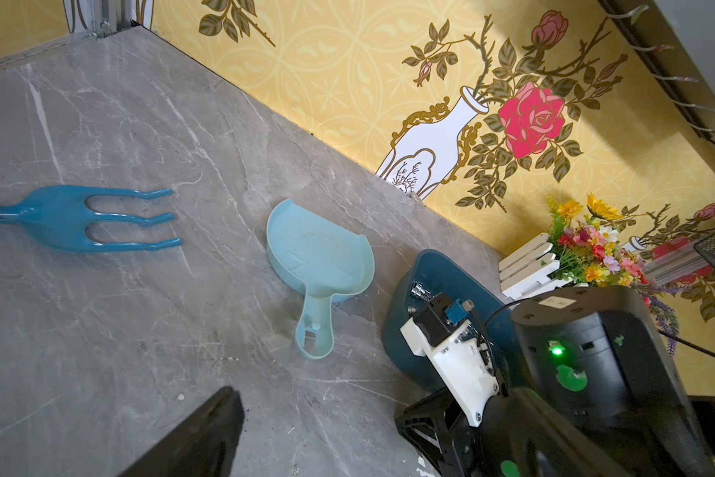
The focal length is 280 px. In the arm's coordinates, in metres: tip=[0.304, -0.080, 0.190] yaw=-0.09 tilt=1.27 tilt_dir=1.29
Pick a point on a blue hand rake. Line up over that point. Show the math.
Blue hand rake: at (95, 217)
Going straight down, the gripper lands at: (239, 468)
Error right in the picture: about -0.172 m
Error up in the picture: about 0.155 m
Picture right, in the arm's axes = (cos(yaw), sin(yaw)) = (cos(-0.09), sin(-0.09)) = (0.996, -0.090)
Picture up, in the arm's axes = (-sin(yaw), cos(yaw)) = (0.090, 0.996)
Move = error right * picture right + error up * picture up = -0.172 * (0.996, -0.090) + 0.155 * (0.090, 0.996) = (-0.157, 0.170) m
New position = tip + move = (0.304, -0.080) + (-0.157, 0.170) = (0.147, 0.090) m
Distance to move = sqrt((-0.157)^2 + 0.170^2) = 0.231 m
Lined up before moving (within 0.02 m)? 0.231 >= 0.02, so no
